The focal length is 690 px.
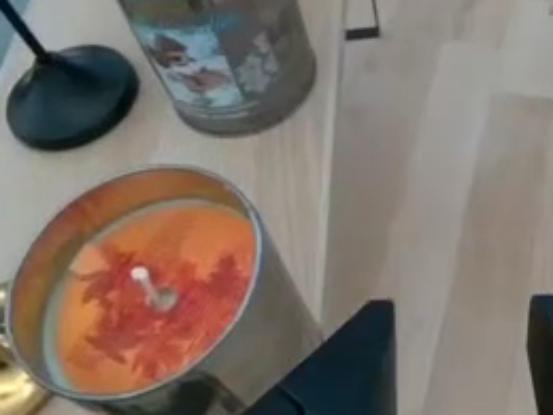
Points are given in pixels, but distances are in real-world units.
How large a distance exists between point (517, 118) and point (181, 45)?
0.292 meters

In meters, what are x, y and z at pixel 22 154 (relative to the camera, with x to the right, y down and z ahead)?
(-0.125, -0.027, 0.372)

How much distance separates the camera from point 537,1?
1.806 ft

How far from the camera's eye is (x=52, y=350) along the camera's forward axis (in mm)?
203

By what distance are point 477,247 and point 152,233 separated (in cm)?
27.9

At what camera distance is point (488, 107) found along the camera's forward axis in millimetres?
503

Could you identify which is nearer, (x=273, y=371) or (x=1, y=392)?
(x=273, y=371)

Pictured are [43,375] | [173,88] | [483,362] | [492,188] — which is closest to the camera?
[43,375]

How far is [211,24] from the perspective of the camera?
0.941ft

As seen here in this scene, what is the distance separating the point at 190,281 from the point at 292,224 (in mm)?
108

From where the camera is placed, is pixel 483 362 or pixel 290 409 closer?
pixel 290 409

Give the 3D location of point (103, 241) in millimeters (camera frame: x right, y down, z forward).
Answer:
(-53, 11, 227)

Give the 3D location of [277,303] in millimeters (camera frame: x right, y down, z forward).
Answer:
(1, 28, 208)

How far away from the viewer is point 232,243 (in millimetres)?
209

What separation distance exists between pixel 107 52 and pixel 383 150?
0.209 metres

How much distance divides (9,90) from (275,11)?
17.6cm

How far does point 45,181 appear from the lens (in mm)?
358

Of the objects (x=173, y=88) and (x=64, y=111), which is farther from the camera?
(x=64, y=111)

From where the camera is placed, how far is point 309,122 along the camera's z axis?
0.338 metres

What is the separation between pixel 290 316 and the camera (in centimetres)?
22.0

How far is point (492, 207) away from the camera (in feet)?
1.495

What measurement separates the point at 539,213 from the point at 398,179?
102mm

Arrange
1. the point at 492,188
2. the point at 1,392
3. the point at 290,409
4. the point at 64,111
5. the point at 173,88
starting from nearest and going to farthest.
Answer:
the point at 290,409, the point at 1,392, the point at 173,88, the point at 64,111, the point at 492,188
